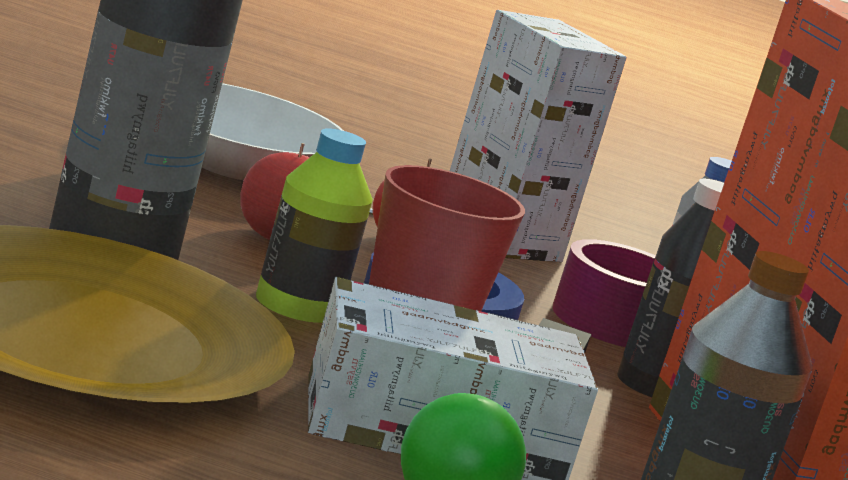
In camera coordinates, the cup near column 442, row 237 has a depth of 4 feet.
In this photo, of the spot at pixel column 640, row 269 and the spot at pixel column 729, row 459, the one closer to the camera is the spot at pixel column 729, row 459.
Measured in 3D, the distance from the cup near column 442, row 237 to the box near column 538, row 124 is 1 foot.
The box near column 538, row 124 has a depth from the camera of 5 feet.
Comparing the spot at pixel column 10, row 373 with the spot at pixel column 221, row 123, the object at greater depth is the spot at pixel column 221, row 123.
